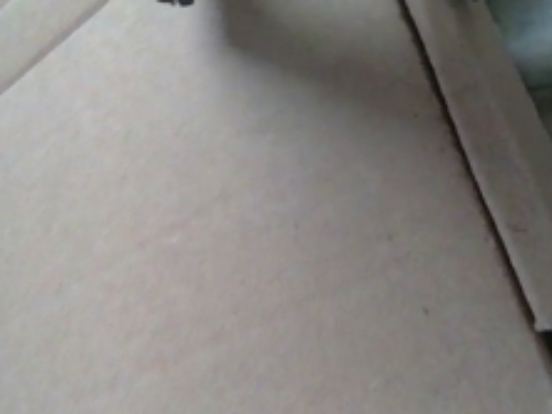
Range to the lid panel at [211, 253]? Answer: 89mm.
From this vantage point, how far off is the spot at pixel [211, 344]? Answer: 87mm.
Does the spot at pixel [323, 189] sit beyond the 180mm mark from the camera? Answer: Nope.
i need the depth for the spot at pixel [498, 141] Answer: 69mm.
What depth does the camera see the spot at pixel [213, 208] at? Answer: 90mm.
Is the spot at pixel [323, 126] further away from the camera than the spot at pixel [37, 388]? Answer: Nope.
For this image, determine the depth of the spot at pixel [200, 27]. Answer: 98mm.
